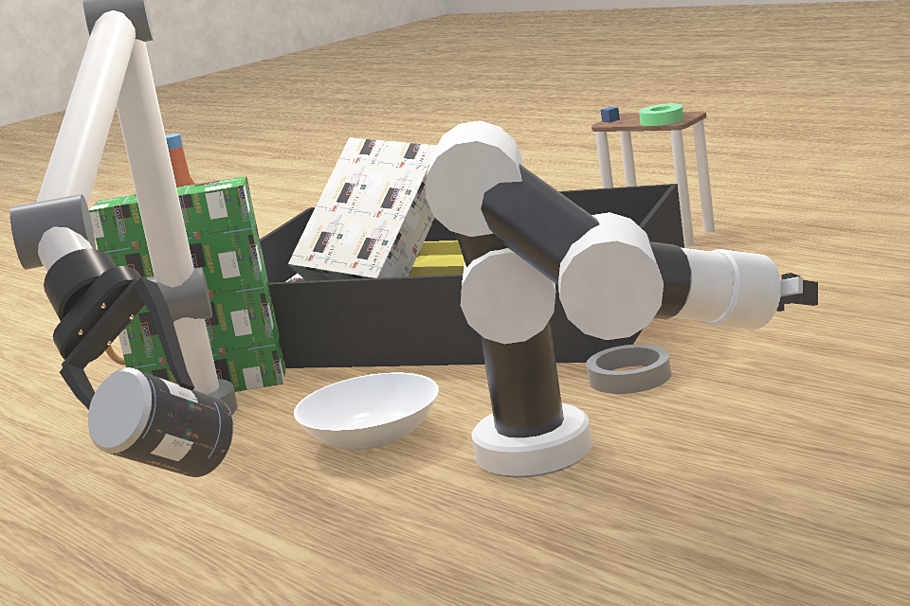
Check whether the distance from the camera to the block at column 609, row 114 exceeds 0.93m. Yes
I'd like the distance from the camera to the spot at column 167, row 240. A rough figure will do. Approximately 1.7m
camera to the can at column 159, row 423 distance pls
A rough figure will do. Approximately 1.2m
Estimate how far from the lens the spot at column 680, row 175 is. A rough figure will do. Approximately 2.2m
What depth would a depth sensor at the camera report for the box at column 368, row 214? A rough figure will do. Approximately 2.0m
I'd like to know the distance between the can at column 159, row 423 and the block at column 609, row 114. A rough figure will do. Approximately 1.2m
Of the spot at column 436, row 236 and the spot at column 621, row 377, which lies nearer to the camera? The spot at column 621, row 377
